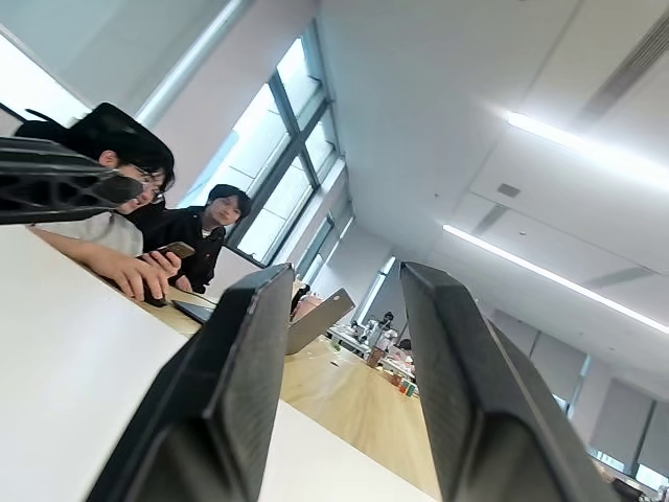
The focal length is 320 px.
lens-to-point (68, 185) distance: 17.0 centimeters
camera range to point (66, 203): 17.1 centimeters
closest between point (264, 305) and point (107, 286): point (264, 305)
point (469, 307)-point (88, 167) closer to camera: point (469, 307)
distance from camera to point (12, 219): 15.8 centimeters
3D distance between point (66, 203) and point (469, 307): 20.7 centimeters
